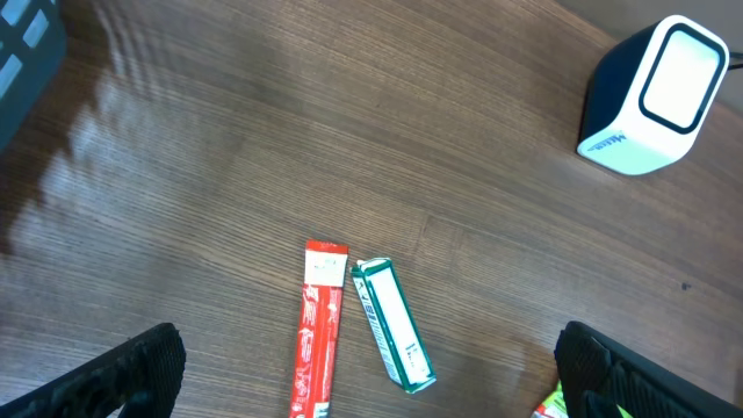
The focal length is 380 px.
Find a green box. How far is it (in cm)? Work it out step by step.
Position in the image: (403, 352)
Edges: (367, 261), (418, 391)
Span in pixels = √((418 - 367)² + (391 - 261)²) = 140 px
Actual span ≈ 9.9 cm
Distance = focal length × actual span / span in pixels = 380 × 9.9 / 140 = 26.9 cm
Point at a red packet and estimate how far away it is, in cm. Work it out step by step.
Position in the image: (326, 256)
Edges: (299, 328), (337, 332)
Span in pixels = √((337 - 299)² + (332 - 328)²) = 38 px
Actual span ≈ 2.8 cm
Distance = focal length × actual span / span in pixels = 380 × 2.8 / 38 = 28.0 cm
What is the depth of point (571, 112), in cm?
39.1
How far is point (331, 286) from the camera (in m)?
0.286
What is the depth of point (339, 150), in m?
0.313
